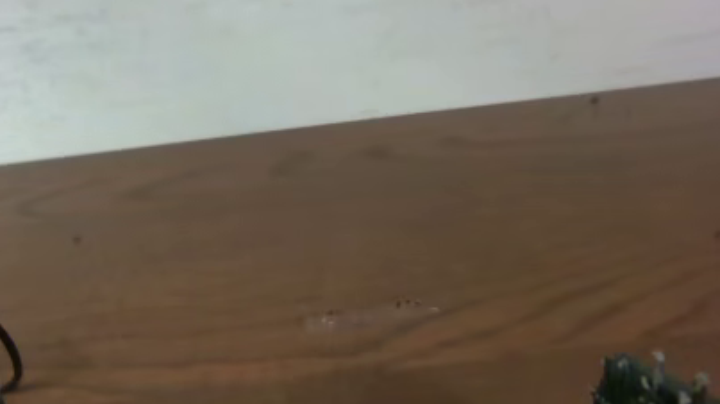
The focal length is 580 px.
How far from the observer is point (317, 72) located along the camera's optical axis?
0.58m

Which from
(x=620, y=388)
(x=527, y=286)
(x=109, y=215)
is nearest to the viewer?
(x=620, y=388)

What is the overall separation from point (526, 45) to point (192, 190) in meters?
0.36

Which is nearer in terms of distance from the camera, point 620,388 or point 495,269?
point 620,388

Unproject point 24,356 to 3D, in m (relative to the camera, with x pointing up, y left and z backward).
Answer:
(-0.097, 0.210, -0.337)

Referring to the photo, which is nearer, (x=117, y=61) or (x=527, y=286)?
(x=527, y=286)

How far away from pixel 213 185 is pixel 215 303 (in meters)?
0.17

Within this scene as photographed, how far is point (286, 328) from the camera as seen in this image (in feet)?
1.17

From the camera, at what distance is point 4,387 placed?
317 mm

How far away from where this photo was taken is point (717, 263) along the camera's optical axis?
0.40m

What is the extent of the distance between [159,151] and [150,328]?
28.1cm

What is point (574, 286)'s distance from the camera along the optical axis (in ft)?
1.25

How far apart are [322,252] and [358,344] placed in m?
0.10

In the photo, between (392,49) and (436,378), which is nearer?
(436,378)

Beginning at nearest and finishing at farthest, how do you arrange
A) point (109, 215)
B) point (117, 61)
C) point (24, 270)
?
point (24, 270)
point (109, 215)
point (117, 61)

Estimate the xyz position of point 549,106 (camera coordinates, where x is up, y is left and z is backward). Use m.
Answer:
(0.099, -0.194, -0.633)

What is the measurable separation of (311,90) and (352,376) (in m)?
0.35

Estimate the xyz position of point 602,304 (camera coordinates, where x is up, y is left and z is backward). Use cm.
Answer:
(-6.2, -14.3, -36.4)

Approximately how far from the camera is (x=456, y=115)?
62.4 cm

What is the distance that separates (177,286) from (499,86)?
0.40 metres

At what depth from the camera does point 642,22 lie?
616mm

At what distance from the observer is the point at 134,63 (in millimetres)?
548

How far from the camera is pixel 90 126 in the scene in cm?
56.9
